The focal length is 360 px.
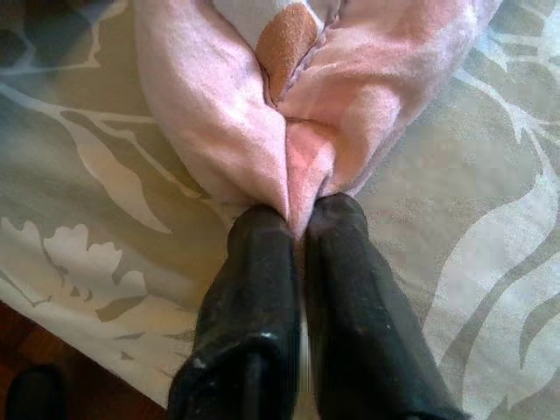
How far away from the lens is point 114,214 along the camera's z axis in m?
0.109

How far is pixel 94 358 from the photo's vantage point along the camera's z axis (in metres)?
0.117

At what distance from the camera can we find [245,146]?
86 mm

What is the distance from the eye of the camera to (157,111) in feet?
0.331

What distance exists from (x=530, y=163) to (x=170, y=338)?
12.4 cm

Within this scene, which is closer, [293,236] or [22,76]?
[293,236]

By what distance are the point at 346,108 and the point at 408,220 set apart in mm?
37

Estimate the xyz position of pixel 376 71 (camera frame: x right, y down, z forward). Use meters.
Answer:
(0.025, -0.034, 0.087)

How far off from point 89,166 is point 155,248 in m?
0.033

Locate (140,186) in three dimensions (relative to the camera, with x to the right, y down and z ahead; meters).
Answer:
(-0.041, -0.006, 0.106)

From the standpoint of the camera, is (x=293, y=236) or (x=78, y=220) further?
(x=78, y=220)

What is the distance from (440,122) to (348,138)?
3.0cm

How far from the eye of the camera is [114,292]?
11.1cm

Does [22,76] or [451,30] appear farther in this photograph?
[22,76]

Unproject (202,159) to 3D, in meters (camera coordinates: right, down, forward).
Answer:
(-0.020, -0.013, 0.096)

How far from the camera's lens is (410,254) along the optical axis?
102 mm

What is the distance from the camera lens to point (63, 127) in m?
0.110

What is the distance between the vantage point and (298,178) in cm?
8.9

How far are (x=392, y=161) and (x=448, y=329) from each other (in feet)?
0.170

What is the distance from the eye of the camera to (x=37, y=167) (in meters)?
0.108

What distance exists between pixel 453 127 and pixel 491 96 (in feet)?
0.055
